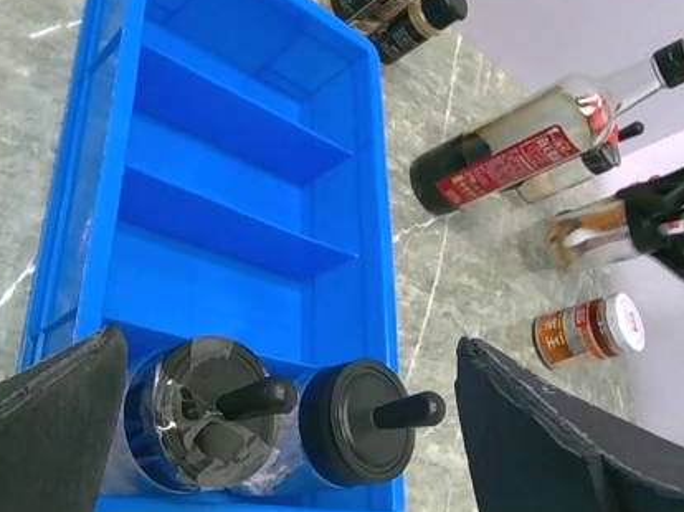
width (the jar near (598,329)) (inches): 2.2
shallower of the black cap near (674,61) and the black-capped bottle near (440,7): black cap
farther from camera (the blue tray vs the jar near (598,329)): jar
the jar near (598,329) long side (inches): 4.1
